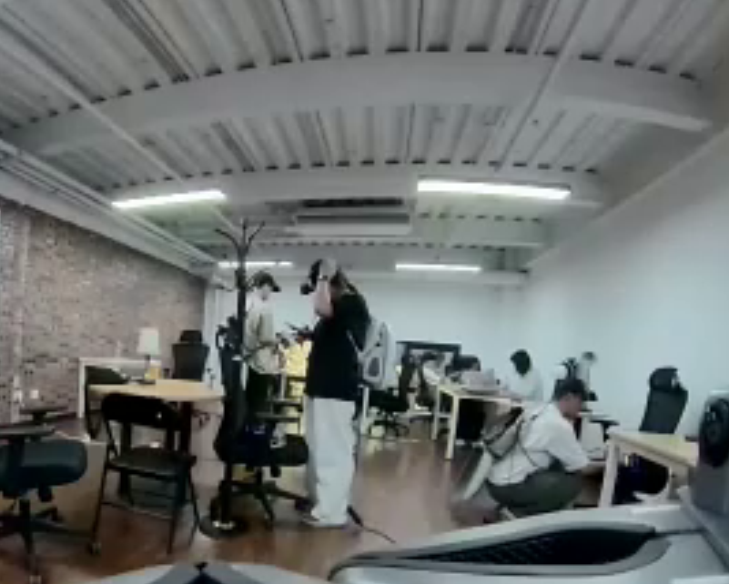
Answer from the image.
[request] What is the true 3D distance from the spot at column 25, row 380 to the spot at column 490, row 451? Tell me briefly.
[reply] Somewhere around 4.19 metres.
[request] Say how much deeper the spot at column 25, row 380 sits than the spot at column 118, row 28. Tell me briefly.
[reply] 0.95 metres farther.
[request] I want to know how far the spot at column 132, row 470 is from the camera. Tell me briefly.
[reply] About 1.61 metres.
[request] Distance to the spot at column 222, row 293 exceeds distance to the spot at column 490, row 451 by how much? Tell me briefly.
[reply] That's about 3.08 metres.
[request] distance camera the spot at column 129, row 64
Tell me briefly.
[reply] Looks like 2.48 metres.
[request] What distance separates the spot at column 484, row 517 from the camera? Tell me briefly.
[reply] The spot at column 484, row 517 sits about 2.76 metres away.
